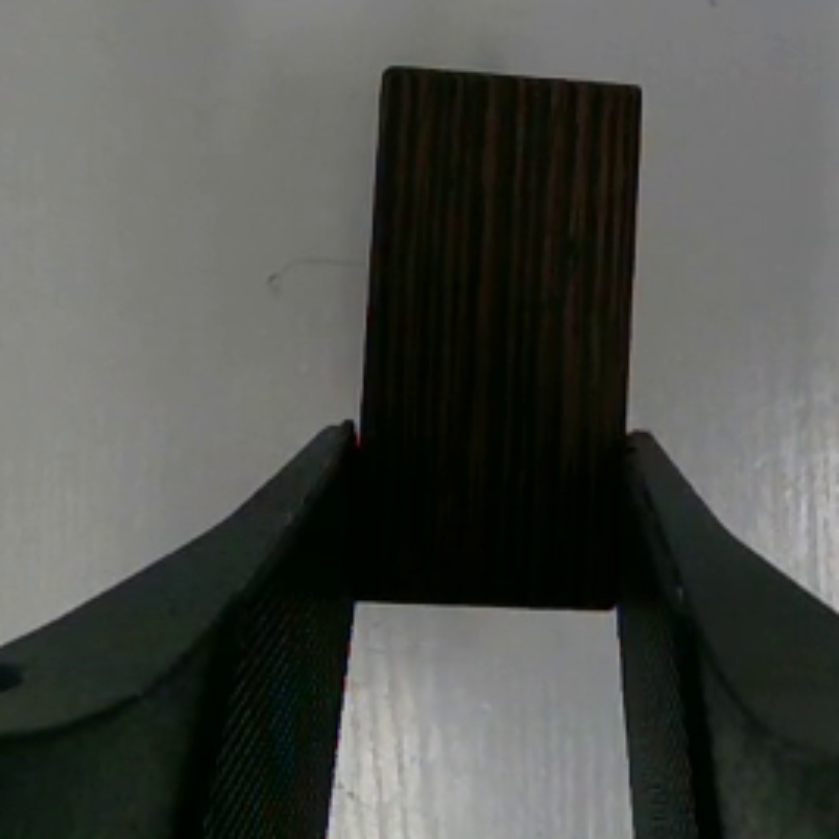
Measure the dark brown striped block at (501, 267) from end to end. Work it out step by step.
Real span ~ 5.8 cm
Edge pixels: (482, 603), (512, 81)
Apparent span = sqrt((512 - 482)**2 + (603 - 81)**2) = 523 px
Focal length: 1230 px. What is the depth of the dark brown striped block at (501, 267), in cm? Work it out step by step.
Depth = focal length * real span / apparent span = 1230 * 5.8 / 523 = 13.6 cm
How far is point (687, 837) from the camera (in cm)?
7.5
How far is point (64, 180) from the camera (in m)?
0.225
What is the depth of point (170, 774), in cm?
7.0
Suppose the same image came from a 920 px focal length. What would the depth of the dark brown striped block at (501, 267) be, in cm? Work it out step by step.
Depth = focal length * real span / apparent span = 920 * 5.8 / 523 = 10.2 cm
